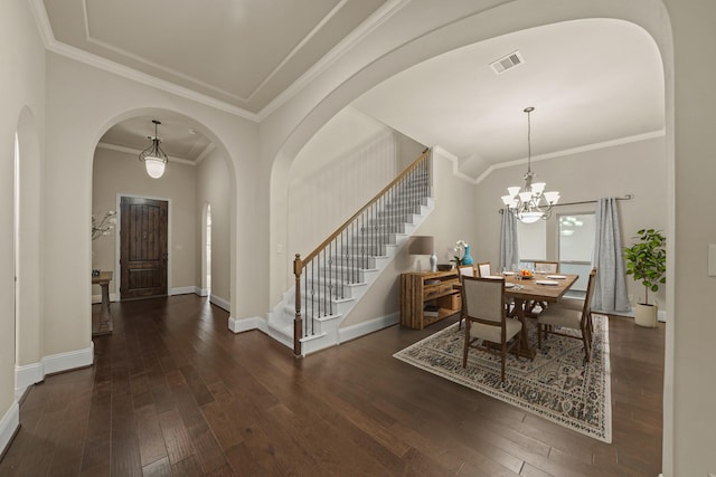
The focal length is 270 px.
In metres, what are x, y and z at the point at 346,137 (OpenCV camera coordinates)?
(-0.22, -1.91, 5.11)

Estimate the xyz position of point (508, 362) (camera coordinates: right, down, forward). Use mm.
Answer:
(1626, 1342, 2918)

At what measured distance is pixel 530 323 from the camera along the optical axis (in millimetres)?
4207

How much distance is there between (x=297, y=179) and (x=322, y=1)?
2.56 meters

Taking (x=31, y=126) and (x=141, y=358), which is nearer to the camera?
(x=31, y=126)

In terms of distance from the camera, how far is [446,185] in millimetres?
5719

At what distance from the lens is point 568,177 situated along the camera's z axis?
18.6 ft

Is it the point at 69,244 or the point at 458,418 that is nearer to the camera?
the point at 458,418

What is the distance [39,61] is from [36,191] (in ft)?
3.80

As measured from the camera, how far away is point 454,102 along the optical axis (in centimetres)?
382

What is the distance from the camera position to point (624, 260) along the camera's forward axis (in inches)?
196

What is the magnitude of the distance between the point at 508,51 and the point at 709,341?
9.42 ft

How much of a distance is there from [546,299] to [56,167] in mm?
5040

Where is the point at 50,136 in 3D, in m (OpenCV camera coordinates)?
(-2.96, -0.98, 2.61)

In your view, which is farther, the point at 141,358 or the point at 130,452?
the point at 141,358

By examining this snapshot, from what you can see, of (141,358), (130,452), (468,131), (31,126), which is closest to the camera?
(130,452)

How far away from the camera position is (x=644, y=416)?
6.63ft

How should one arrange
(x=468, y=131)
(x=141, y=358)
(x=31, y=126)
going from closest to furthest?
1. (x=31, y=126)
2. (x=141, y=358)
3. (x=468, y=131)

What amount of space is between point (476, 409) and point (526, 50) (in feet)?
11.2

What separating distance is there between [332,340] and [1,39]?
11.7ft

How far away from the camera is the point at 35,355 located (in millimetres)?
2434

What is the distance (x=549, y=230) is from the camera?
5918 millimetres

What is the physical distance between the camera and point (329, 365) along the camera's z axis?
285cm
